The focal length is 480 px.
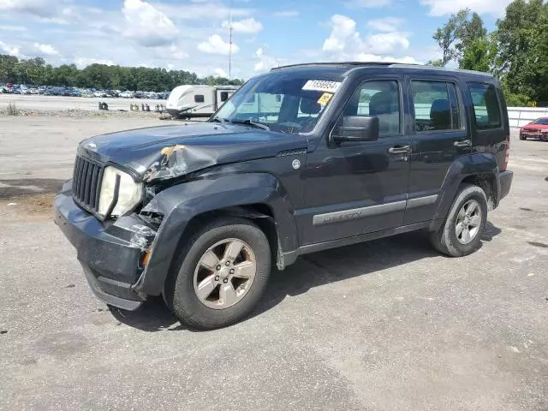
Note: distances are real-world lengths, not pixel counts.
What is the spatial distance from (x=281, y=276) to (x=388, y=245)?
182 cm

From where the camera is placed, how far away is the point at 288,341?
351cm

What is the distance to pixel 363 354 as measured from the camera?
3367mm

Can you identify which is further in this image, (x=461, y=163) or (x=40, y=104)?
(x=40, y=104)

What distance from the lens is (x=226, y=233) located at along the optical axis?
349 cm

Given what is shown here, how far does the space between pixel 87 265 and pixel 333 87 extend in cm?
249

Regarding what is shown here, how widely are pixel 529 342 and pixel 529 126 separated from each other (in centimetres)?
2772

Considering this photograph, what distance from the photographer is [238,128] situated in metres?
4.31

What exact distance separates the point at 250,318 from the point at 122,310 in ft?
3.41

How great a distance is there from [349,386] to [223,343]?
0.97m

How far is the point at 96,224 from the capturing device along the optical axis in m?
3.43

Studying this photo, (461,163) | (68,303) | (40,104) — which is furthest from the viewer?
(40,104)

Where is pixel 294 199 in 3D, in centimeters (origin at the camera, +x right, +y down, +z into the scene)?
(17, -5, 389)

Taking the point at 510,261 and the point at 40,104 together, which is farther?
the point at 40,104

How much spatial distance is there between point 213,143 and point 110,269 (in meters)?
1.15

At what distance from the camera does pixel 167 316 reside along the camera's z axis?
384cm

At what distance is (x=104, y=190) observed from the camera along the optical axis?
139 inches

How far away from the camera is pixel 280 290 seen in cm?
445

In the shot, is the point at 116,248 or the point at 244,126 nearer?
the point at 116,248

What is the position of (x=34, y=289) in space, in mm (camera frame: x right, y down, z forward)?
(-2113, 745, 4230)

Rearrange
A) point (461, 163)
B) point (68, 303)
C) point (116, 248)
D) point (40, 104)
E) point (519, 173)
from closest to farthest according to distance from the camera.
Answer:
1. point (116, 248)
2. point (68, 303)
3. point (461, 163)
4. point (519, 173)
5. point (40, 104)

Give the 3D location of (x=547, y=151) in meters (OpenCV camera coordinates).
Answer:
(12.17, -2.42, 21.31)

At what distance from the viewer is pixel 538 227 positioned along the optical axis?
718cm
